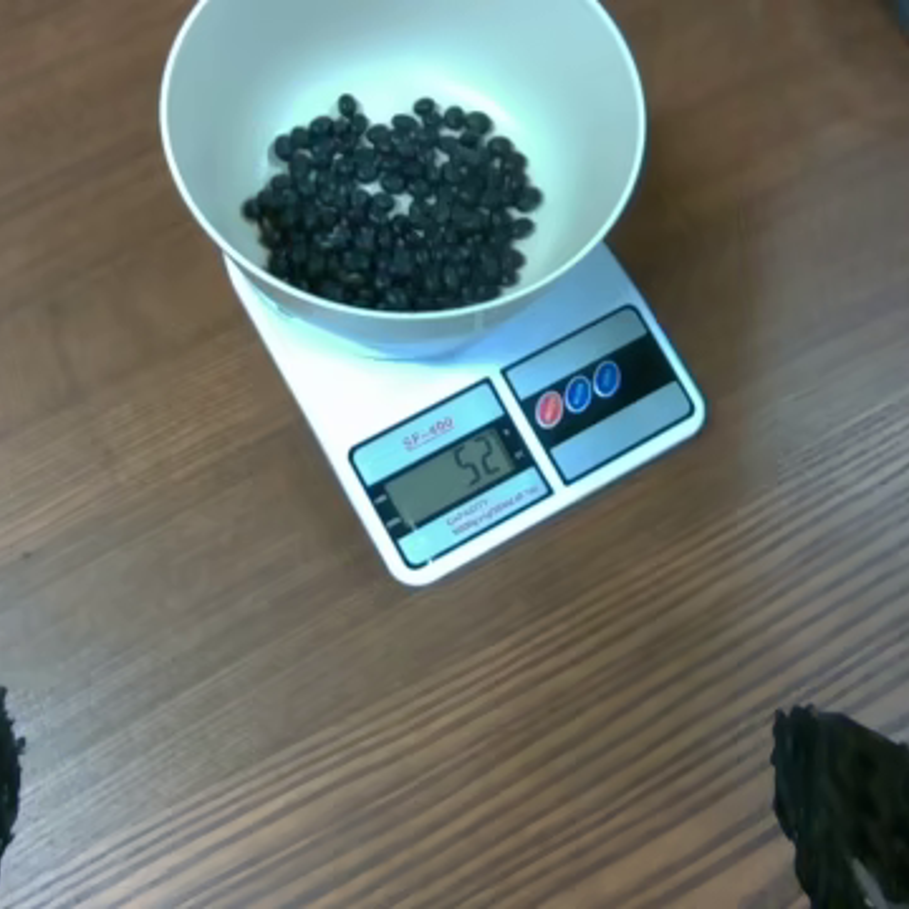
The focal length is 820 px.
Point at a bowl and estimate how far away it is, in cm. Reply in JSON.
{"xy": [523, 61], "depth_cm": 33.4}
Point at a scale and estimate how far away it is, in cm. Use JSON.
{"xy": [478, 438], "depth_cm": 33.5}
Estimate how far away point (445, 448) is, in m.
0.333
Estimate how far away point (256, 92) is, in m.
0.325
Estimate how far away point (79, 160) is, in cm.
38.5
